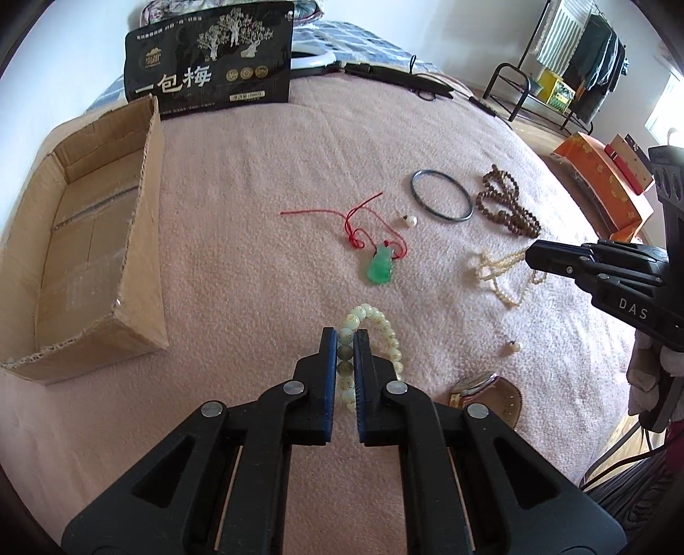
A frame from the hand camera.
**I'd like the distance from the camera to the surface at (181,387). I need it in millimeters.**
127

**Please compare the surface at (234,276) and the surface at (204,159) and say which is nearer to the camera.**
surface at (234,276)

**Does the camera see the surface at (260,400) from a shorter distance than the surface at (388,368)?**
yes

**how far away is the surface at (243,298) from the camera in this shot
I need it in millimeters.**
162

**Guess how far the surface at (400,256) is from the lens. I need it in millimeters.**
196

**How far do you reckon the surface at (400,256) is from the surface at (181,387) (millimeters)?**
178

